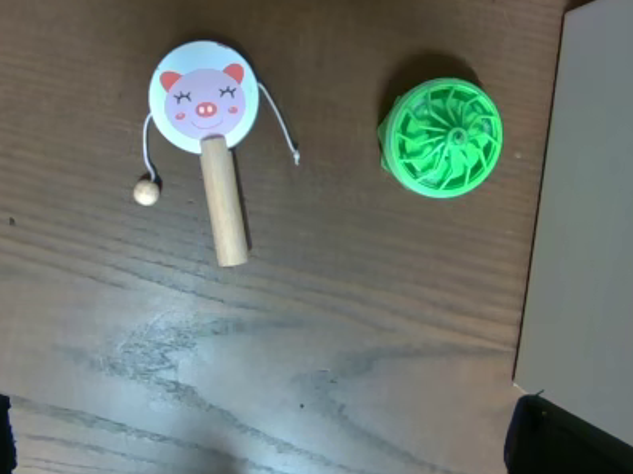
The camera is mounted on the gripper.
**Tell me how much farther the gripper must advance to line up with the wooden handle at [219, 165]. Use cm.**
15.5 cm

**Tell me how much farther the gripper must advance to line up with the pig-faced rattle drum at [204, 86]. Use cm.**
16.8 cm

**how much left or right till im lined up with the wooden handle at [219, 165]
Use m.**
left 0.015 m

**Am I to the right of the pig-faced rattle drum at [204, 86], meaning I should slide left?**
yes

